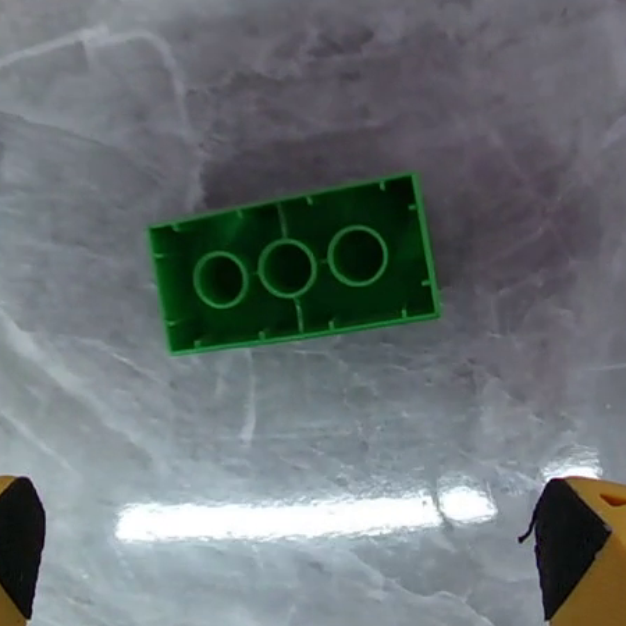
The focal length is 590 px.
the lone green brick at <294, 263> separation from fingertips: 2 in
